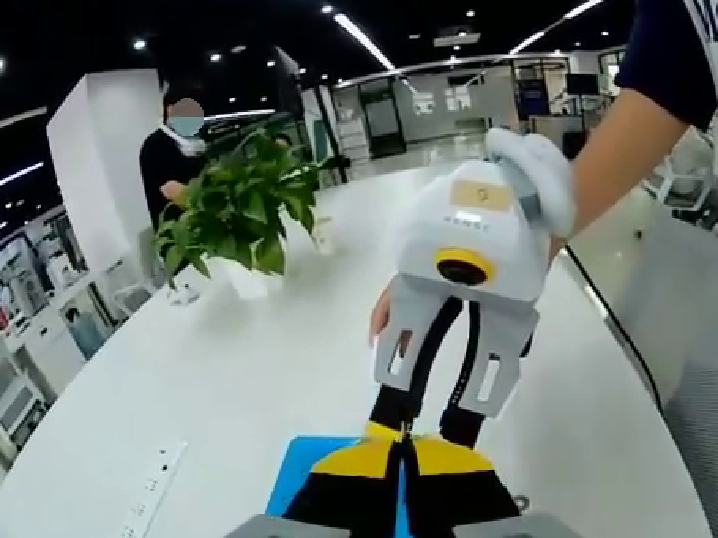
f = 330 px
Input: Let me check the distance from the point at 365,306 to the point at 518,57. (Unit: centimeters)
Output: 648.0 centimeters
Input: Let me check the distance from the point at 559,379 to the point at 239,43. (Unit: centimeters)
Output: 460.2 centimeters
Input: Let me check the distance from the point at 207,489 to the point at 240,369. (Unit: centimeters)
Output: 22.3 centimeters
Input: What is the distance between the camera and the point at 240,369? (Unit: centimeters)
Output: 49.8 centimeters
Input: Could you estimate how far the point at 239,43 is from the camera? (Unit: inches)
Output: 130.5 inches
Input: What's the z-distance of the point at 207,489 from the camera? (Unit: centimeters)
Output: 29.3 centimeters
